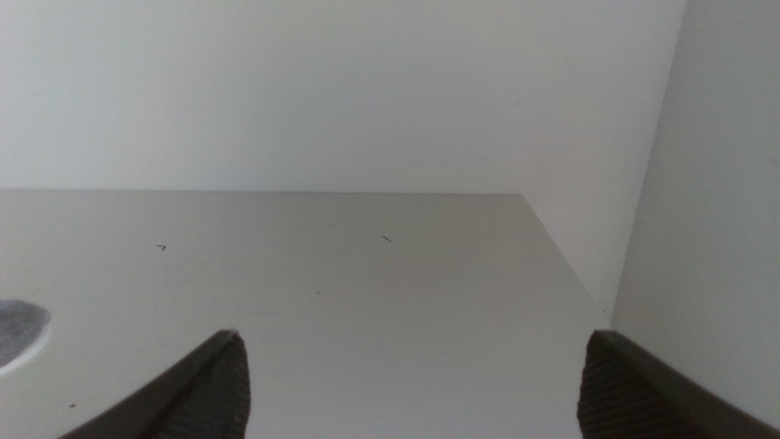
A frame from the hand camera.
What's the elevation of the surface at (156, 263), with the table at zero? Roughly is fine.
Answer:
0 mm.
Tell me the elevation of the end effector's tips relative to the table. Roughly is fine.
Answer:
174 mm.
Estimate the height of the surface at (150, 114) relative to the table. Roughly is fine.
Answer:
97 mm.
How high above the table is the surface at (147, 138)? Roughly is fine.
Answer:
69 mm.
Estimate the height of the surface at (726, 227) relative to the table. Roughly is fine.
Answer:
35 mm.
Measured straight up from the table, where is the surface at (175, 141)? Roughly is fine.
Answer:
66 mm.
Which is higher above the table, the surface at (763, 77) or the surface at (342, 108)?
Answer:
The surface at (763, 77).
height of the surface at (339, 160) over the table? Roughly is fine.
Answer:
46 mm.
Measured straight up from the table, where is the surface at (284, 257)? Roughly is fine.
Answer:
0 mm.
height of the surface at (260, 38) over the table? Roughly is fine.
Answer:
181 mm.
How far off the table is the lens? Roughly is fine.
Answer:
253 mm.
